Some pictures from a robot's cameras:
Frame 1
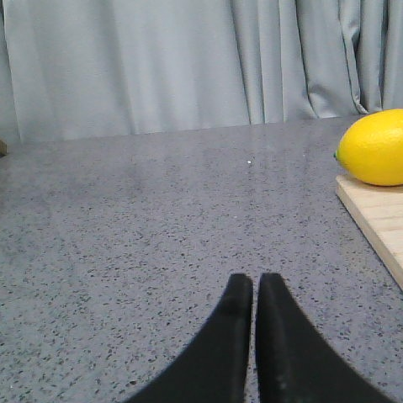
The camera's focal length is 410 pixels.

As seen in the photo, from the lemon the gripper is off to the left.
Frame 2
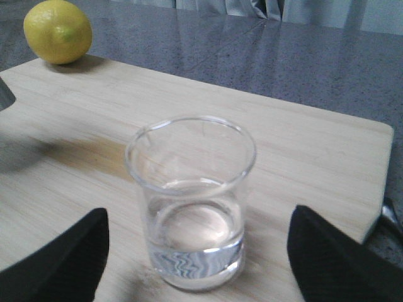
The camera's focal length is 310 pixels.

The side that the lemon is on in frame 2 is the left.
